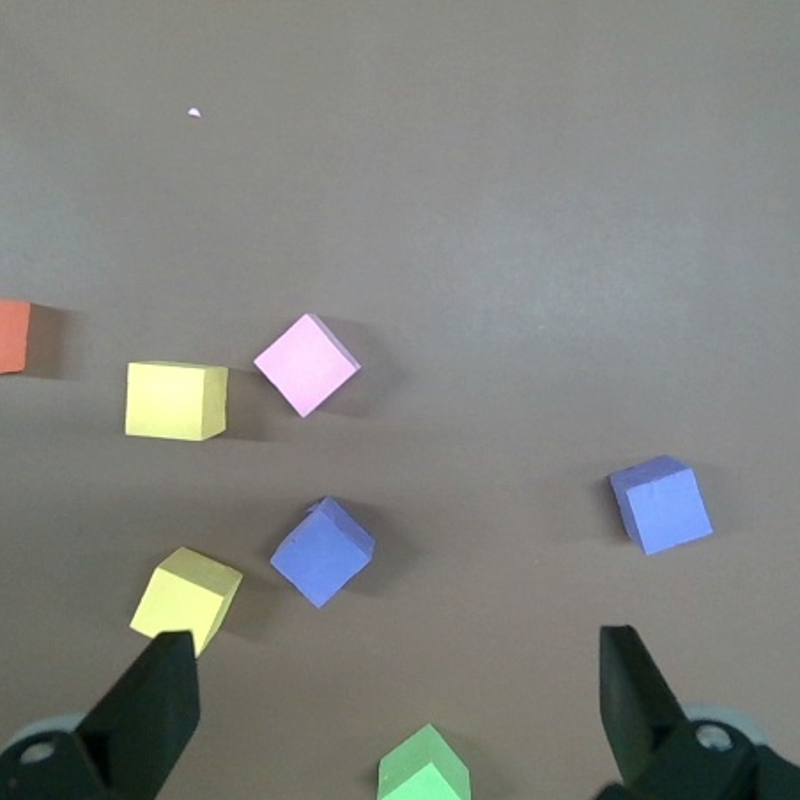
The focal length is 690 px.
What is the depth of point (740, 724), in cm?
63.9
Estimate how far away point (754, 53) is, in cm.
59.1
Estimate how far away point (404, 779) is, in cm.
59.0
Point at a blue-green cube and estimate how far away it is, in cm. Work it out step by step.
Pixel: (423, 774)
Edge pixels: (379, 766), (466, 766)
Size in the image = 466 - 379 = 87 px
Real size ≈ 8.0 cm
Distance = focal length × real size / size in the image = 690 × 8.0 / 87 = 63.4 cm
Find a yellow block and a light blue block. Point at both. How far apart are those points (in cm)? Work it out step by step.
Yellow block: pixel (190, 588), depth ≈ 56.8 cm
Light blue block: pixel (659, 494), depth ≈ 56.3 cm
Gap across the image ≈ 39.6 cm
Depth gap = 56.8 - 56.3 = 0.5 cm
Straight-line distance = √(gap across the image² + depth gap²) = √(39.6² + 0.5²) = 39.6 cm
